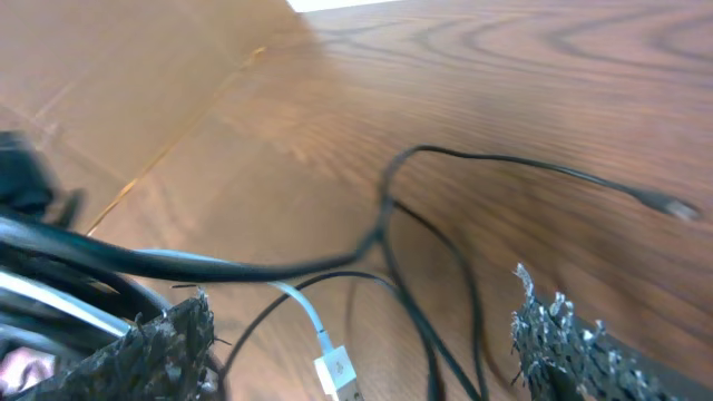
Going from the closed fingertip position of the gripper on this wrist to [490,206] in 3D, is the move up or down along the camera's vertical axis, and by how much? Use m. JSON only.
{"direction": "up", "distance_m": 0.028}

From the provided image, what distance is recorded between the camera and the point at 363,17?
67.6 centimetres

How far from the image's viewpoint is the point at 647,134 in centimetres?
26.7

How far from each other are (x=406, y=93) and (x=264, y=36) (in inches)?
23.30

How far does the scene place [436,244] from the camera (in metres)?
0.31

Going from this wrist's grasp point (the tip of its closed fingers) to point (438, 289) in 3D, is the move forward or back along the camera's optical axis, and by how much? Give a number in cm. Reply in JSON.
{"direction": "forward", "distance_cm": 19.1}

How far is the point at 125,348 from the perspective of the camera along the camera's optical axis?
7.0 centimetres

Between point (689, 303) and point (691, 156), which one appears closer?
point (689, 303)

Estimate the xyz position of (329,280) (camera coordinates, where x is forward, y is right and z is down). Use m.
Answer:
(0.353, -0.023, 0.080)

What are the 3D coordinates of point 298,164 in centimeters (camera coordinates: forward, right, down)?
(50.5, -7.7, -4.8)

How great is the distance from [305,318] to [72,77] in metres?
0.73

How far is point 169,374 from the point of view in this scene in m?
0.08

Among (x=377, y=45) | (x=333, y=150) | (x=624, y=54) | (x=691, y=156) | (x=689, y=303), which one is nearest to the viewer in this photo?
(x=689, y=303)

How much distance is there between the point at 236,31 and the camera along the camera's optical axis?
2.824ft

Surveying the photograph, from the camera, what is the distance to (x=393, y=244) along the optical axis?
33.6 cm

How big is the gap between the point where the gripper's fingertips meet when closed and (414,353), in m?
0.20

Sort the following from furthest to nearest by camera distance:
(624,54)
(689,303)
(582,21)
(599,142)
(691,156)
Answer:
(582,21) → (624,54) → (599,142) → (691,156) → (689,303)

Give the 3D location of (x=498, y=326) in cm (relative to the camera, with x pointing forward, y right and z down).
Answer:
(24.7, 10.0, 8.8)

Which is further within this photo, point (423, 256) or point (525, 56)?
point (525, 56)

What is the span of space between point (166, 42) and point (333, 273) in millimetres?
713

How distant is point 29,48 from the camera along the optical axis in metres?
0.66

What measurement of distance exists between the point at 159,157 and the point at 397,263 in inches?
29.22

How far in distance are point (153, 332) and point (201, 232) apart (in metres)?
0.50

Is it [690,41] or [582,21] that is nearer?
[690,41]

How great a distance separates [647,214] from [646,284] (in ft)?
0.16

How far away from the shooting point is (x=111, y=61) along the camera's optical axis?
741 millimetres

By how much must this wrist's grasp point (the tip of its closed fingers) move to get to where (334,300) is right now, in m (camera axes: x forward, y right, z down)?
(0.241, -0.017, 0.060)
